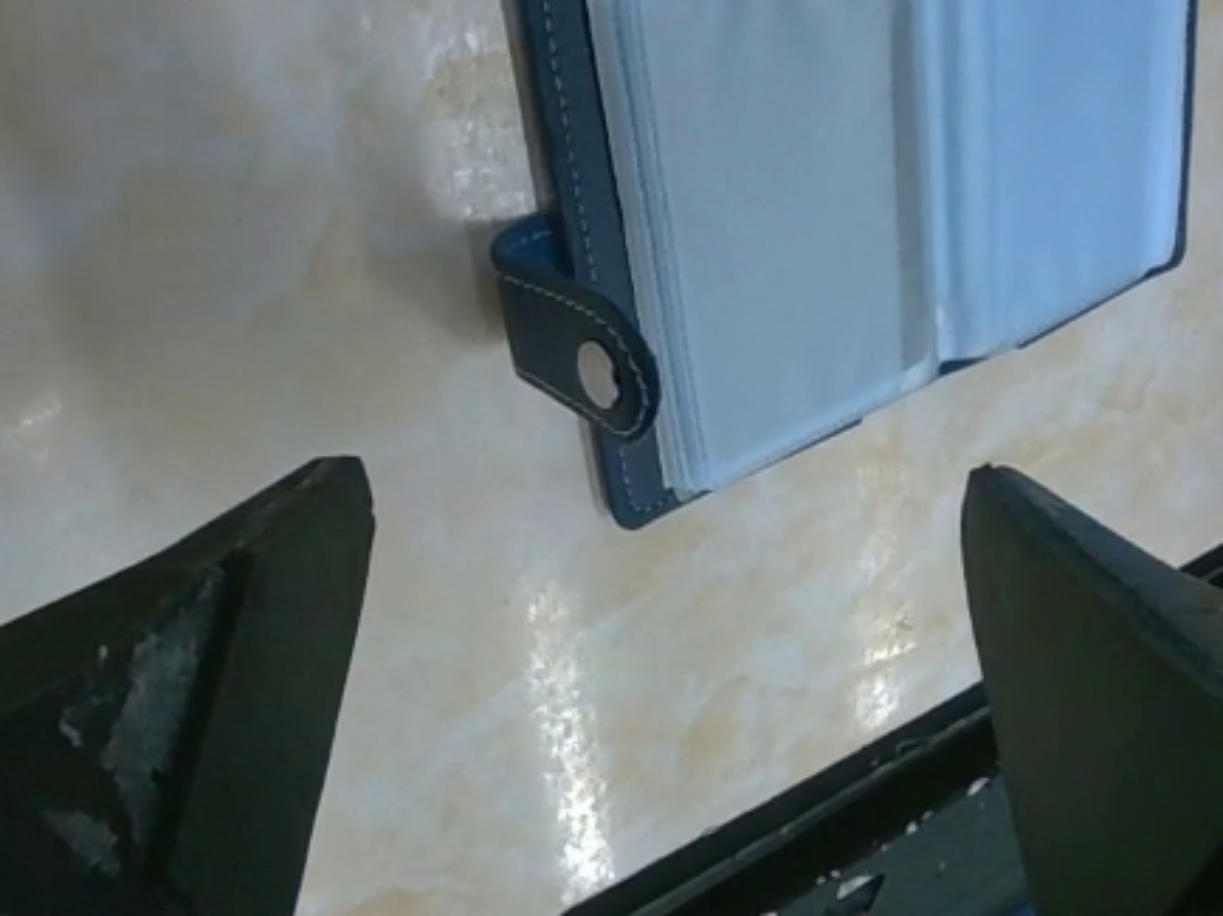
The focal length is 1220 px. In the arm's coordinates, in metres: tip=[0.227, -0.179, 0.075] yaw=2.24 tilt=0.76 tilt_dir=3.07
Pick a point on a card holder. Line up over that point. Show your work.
Card holder: at (858, 74)
Where the gripper would land: (452, 352)
Gap right in the image ≈ 0.071 m
Gap up in the image ≈ 0.042 m
Image right, in the arm's axes = (cos(yaw), sin(yaw)) = (cos(2.24), sin(2.24)) = (-0.620, 0.784)
Image up, in the arm's axes = (-sin(yaw), cos(yaw)) = (-0.784, -0.620)
Move = gap right · image right + gap up · image up = 0.071 · (-0.620, 0.784) + 0.042 · (-0.784, -0.620) = (-0.077, 0.030) m
Goal = tip + move = (0.227, -0.179) + (-0.077, 0.030) = (0.150, -0.149) m
Length of the move = √((-0.077)² + 0.030²) = 0.083 m
Lined up before moving (within 0.02 m)? 0.083 ≥ 0.02, so no
